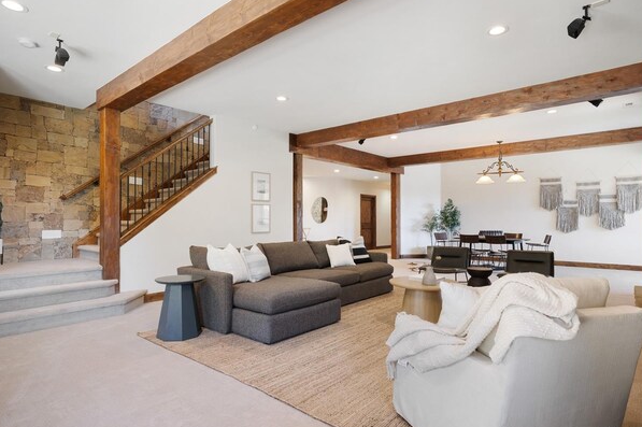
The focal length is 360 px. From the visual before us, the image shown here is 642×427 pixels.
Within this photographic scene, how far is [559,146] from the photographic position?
717 cm

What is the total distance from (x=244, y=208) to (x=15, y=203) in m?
3.17

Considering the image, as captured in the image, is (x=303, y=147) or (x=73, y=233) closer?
(x=73, y=233)

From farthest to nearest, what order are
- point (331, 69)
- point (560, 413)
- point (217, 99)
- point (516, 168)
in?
1. point (516, 168)
2. point (217, 99)
3. point (331, 69)
4. point (560, 413)

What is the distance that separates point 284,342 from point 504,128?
217 inches

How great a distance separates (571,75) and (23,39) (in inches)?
226

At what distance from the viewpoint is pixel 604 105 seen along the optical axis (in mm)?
5241

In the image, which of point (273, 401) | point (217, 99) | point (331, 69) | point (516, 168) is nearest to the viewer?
point (273, 401)

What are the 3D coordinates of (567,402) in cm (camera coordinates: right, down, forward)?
(104, 80, 151)

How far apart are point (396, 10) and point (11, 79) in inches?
185

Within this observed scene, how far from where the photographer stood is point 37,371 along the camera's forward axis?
2795 mm

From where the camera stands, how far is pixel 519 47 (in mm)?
3473

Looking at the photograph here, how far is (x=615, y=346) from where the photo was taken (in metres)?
1.50

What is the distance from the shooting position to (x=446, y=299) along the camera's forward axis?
1.88 metres

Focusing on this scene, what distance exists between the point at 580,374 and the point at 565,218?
9.14m

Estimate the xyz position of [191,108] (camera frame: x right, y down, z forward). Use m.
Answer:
(-1.95, -1.60, 5.58)

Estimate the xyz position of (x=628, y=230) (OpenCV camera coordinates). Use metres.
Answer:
(7.09, 0.40, 8.29)

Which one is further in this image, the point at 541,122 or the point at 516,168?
the point at 516,168

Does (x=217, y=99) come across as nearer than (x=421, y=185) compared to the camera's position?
Yes

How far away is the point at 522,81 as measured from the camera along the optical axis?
4.35 m

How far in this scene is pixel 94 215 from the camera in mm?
5925

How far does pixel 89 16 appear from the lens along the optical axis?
3061 mm

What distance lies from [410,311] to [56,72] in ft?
15.9
